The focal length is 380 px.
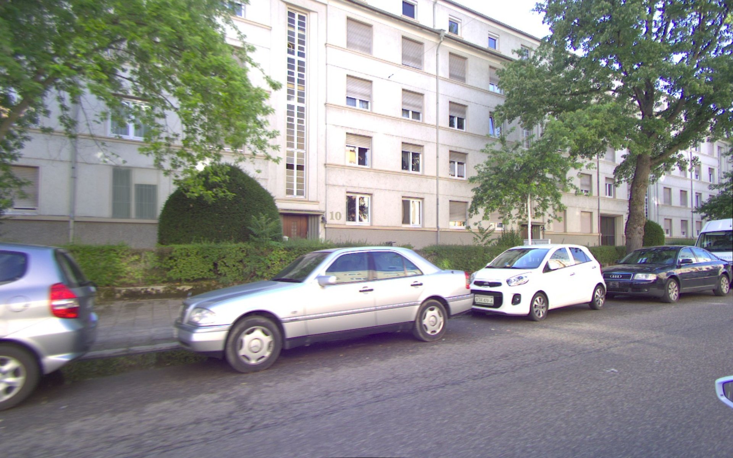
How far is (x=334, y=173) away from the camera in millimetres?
19447

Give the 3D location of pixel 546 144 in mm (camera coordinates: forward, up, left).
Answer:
(14754, 3288, -6939)

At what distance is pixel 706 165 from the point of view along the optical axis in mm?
43794

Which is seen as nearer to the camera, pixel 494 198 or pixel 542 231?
pixel 494 198

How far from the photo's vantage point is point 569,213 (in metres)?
29.7

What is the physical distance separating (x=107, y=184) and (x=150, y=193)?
1.48m

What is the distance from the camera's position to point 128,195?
15067 mm

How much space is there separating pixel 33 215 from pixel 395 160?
1602 cm

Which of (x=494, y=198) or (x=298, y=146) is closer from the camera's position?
(x=494, y=198)

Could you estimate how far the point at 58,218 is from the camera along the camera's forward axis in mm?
13784

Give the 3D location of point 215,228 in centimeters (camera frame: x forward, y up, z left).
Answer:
(1068, 10, 437)

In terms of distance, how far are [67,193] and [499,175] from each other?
53.4 ft

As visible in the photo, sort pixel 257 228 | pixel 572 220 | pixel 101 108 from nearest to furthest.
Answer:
1. pixel 101 108
2. pixel 257 228
3. pixel 572 220

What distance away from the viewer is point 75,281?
3665 millimetres

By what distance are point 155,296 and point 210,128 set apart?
419 cm

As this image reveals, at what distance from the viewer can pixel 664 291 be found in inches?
375

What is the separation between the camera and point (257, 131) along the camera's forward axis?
31.0 ft

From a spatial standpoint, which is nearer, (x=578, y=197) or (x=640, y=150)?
(x=640, y=150)

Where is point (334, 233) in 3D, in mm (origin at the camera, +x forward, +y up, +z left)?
(19358, -58, 1784)

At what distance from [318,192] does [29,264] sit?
1569 centimetres

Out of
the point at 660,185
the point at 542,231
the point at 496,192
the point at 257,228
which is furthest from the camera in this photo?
the point at 660,185

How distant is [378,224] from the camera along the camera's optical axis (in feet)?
68.0

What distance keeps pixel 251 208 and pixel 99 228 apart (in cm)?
751
